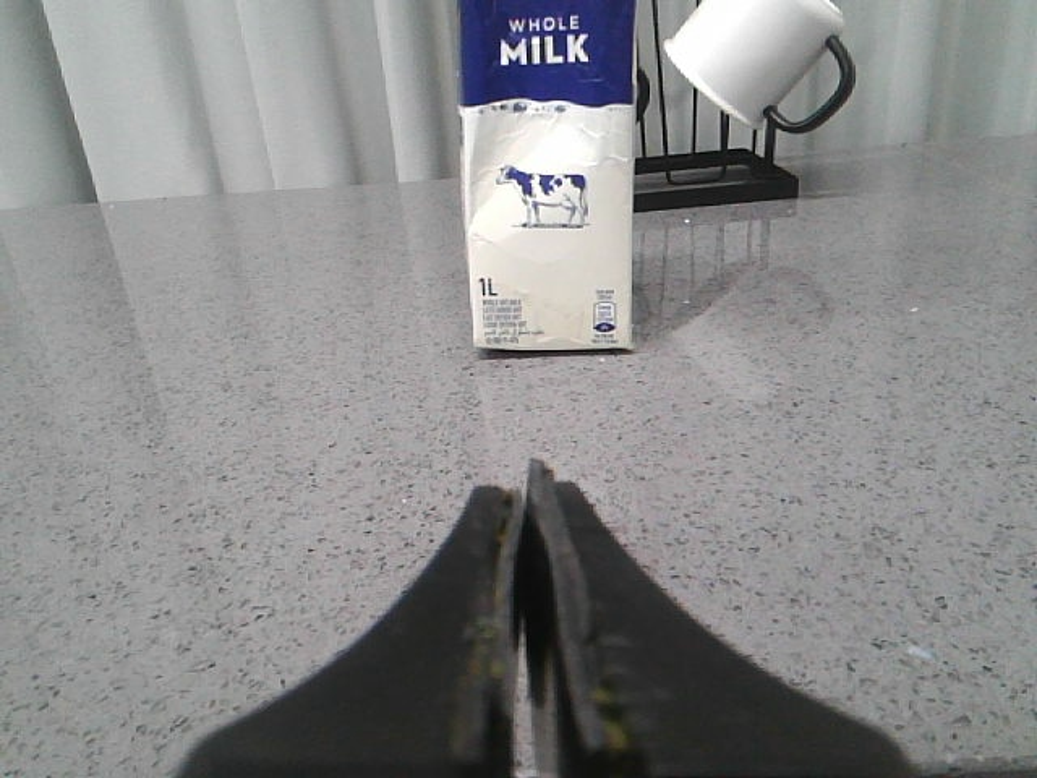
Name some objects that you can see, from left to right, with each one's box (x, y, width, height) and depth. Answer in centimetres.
- milk carton: [459, 0, 176, 350]; 31.8 cm
- black metal rack: [634, 0, 165, 212]; 66.8 cm
- white mug: [664, 0, 192, 133]; 52.1 cm

